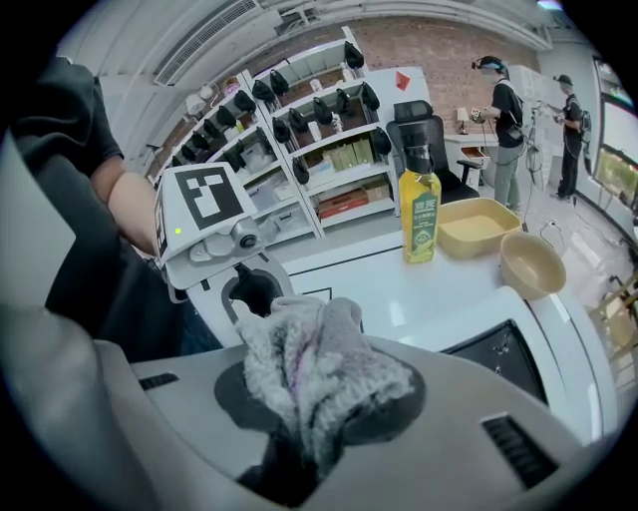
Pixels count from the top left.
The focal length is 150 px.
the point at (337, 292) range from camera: 10.7 in.
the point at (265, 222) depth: 78.5 in.
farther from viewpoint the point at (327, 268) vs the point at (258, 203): The point at (258, 203).
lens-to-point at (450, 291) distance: 7.3 in.
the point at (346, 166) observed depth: 64.8 in.
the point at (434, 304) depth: 7.3 in.
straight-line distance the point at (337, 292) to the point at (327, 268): 2.7 in.
